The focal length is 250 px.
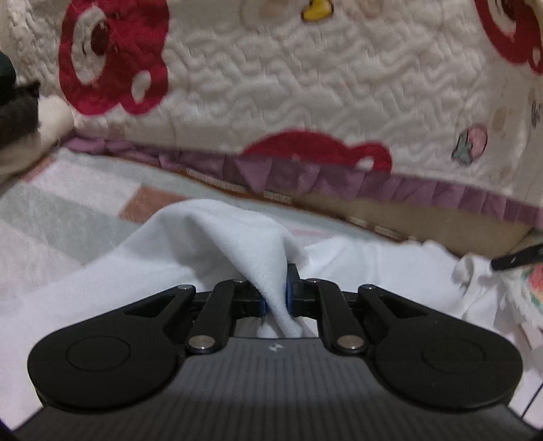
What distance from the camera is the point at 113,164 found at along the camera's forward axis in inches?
10.65

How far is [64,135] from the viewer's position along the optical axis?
257 mm

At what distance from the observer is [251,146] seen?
0.299 m

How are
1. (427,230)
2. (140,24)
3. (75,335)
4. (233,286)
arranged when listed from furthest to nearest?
(427,230) > (140,24) > (233,286) > (75,335)

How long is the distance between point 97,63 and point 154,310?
1.137 ft

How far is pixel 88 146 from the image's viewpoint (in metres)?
0.273

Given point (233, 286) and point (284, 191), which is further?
point (284, 191)

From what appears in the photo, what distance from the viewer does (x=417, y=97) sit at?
0.841 feet

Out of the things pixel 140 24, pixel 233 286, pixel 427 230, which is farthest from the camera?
pixel 427 230

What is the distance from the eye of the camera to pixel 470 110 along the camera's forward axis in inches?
10.04

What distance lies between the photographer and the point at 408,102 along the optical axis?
261mm

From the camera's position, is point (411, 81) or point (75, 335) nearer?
point (75, 335)

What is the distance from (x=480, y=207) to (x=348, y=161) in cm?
25.9

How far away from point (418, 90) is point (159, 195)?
13.08 inches

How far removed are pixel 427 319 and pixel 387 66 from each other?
11.19 inches

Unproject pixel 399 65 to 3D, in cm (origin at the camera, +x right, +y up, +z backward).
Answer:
(14.9, 17.6, -23.9)

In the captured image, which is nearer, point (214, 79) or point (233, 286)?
point (233, 286)

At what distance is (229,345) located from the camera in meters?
0.060

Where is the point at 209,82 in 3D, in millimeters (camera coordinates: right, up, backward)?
(-76, 150, -259)

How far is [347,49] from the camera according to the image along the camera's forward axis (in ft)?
0.772

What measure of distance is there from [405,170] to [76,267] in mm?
378

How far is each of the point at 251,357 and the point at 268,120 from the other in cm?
26.8

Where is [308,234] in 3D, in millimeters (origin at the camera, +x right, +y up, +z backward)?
(39, -26, -292)
